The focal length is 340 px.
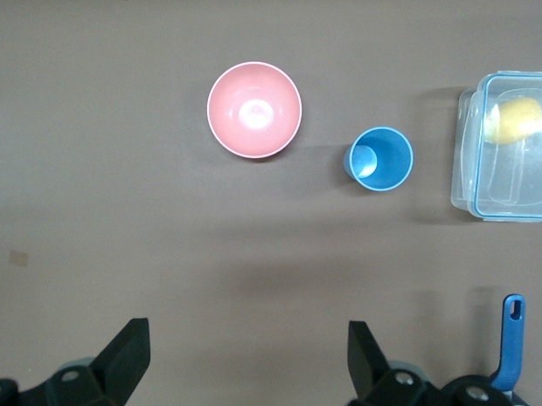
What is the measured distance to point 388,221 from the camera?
1.799 feet

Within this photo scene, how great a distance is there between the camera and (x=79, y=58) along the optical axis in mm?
527

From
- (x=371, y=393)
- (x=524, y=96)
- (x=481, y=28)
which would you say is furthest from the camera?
(x=481, y=28)

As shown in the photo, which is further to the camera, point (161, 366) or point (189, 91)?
point (161, 366)

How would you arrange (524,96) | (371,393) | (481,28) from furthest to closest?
1. (481,28)
2. (524,96)
3. (371,393)

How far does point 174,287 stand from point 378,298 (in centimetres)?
33.8

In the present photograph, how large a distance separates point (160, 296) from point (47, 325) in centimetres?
19.9

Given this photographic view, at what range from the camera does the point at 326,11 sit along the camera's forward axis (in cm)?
52.0

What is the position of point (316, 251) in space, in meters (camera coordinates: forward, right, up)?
(0.552, 0.075, -0.079)

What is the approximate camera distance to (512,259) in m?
0.554

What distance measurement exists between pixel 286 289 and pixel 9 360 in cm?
48.5

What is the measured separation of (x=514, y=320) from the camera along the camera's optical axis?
46.7 centimetres

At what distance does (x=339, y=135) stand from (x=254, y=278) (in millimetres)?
269

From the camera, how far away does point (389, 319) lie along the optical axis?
0.562 m

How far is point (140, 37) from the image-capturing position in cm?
52.4

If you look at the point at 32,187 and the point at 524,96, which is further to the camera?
the point at 32,187

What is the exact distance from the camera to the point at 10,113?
21.05 inches

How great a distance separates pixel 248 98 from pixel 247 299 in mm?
323

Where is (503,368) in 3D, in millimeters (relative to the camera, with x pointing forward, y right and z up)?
(482, 338, -241)

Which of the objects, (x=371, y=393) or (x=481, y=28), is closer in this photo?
(x=371, y=393)

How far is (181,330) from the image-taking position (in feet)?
1.851

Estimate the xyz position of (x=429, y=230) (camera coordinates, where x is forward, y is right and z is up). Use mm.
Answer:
(550, 260, -45)

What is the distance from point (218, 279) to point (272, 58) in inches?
14.30
